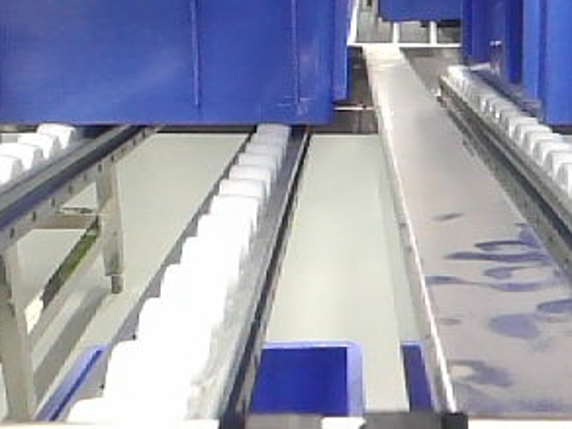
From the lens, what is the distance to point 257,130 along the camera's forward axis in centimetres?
65.3

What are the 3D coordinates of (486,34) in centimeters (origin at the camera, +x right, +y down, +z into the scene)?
(19.6, -17.7, 93.9)

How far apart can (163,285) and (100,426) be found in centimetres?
18.5

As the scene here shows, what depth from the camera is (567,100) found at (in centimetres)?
63.7

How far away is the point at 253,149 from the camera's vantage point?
0.593 m

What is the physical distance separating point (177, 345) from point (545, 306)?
10.5cm

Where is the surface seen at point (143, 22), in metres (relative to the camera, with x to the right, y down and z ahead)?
(-0.093, -0.127, 0.639)

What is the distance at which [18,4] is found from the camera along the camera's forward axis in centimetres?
64.1

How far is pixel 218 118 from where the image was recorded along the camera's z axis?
0.661 m

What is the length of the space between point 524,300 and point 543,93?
15.94 inches

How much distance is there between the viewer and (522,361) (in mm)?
236

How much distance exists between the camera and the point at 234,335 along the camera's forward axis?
0.301 m

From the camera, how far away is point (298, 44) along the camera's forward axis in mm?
640

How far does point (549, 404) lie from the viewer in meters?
0.213

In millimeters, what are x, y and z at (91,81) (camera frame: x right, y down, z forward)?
(-131, -90, 657)
